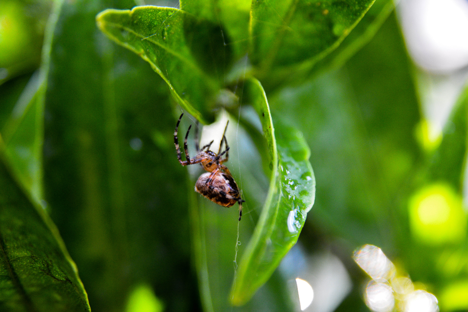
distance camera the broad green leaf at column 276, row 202 0.069 m
